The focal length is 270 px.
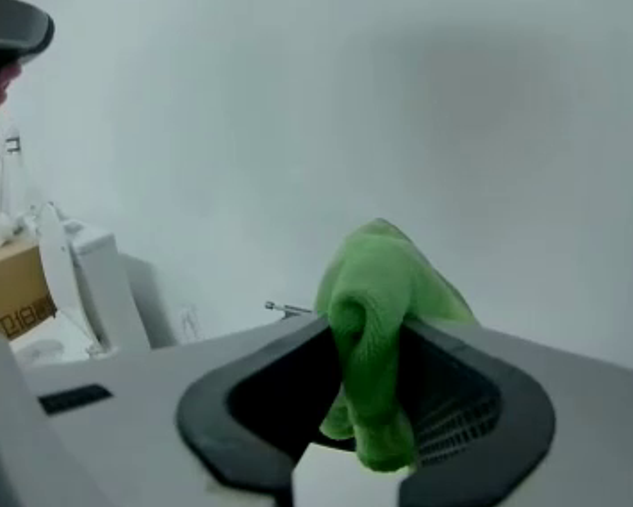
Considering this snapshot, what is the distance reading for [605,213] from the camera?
0.285 m

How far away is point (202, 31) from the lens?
18.17 inches

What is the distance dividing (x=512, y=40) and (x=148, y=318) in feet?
4.338

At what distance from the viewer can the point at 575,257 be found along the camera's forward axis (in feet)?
1.108

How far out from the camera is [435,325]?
0.094 metres

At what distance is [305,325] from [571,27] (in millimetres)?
520

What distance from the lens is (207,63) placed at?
486mm

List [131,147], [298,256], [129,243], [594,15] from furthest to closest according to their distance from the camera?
[129,243] → [131,147] → [298,256] → [594,15]

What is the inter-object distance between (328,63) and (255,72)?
0.514 feet

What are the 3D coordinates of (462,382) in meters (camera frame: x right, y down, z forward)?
(0.039, 0.039, 0.069)

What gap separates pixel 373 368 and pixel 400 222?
1.239 feet

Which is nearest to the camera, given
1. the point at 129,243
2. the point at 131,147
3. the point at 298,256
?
the point at 298,256

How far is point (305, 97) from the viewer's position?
42.8cm

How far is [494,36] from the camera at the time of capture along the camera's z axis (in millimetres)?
256

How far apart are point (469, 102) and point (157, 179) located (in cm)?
76.6

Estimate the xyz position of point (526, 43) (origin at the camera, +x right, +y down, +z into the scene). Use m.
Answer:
(0.304, -0.299, 0.239)

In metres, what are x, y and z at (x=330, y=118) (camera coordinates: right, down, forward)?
(0.019, -0.230, 0.425)

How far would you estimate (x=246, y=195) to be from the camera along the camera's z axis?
1.879ft

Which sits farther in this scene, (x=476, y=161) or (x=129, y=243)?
(x=129, y=243)

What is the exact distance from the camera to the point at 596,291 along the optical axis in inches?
13.39

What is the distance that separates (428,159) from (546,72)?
0.778 feet

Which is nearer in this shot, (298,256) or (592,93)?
(592,93)
